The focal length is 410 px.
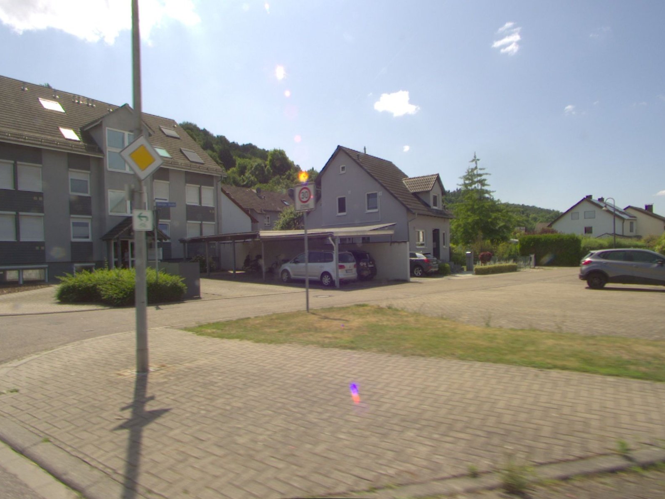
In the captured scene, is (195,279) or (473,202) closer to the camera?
(195,279)

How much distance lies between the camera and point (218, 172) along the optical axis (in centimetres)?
3151

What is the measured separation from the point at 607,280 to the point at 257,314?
13955 mm

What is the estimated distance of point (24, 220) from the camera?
2183 centimetres

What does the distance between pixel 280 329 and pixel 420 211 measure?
2214 cm

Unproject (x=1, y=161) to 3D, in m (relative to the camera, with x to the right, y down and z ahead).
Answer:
(-17.35, -4.41, 21.06)

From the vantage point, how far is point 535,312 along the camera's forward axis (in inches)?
416

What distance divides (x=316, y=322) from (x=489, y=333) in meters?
3.28

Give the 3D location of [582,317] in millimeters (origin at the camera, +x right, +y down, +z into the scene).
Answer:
(6038, 1564, 9951)

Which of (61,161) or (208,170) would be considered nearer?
(61,161)

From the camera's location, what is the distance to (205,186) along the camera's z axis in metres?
30.9

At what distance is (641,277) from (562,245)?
988 inches

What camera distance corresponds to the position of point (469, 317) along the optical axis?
9895mm

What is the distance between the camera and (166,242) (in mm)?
28234

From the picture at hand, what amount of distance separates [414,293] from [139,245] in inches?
795

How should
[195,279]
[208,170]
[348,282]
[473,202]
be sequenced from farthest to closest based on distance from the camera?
1. [473,202]
2. [208,170]
3. [348,282]
4. [195,279]

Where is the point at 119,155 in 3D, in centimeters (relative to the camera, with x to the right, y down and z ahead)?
(-242, -102, 461)

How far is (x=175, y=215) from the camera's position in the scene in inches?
1138

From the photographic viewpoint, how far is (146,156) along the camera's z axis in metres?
5.05

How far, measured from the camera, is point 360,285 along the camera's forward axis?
64.0 feet

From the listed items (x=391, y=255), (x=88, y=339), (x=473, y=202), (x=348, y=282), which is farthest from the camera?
(x=473, y=202)

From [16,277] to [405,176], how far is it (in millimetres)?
27766

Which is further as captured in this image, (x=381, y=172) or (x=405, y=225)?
(x=381, y=172)
